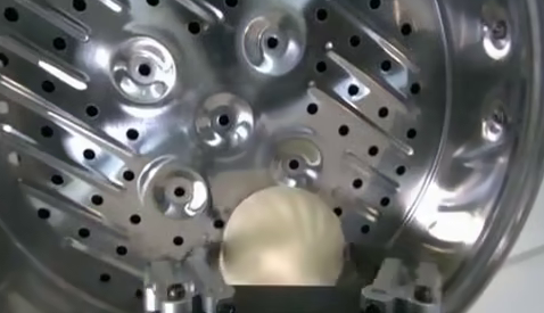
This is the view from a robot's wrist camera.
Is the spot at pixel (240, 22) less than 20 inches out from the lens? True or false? true
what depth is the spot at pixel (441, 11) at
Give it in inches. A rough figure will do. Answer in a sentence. In camera coordinates, the spot at pixel (441, 11) has a depth of 8 inches.
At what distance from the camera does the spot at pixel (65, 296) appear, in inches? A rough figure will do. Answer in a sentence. The spot at pixel (65, 296) sits 9 inches from the camera.
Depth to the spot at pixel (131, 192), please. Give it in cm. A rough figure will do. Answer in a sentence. Looking through the camera, the spot at pixel (131, 192) is about 22 centimetres away.
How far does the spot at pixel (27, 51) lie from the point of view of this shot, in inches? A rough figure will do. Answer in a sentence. From the viewpoint of this photo, the spot at pixel (27, 51) is 8 inches away.
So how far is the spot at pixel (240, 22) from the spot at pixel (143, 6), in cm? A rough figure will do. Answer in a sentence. Measured in 3D, the distance from the spot at pixel (240, 22) to the spot at pixel (143, 6) is 5 centimetres.
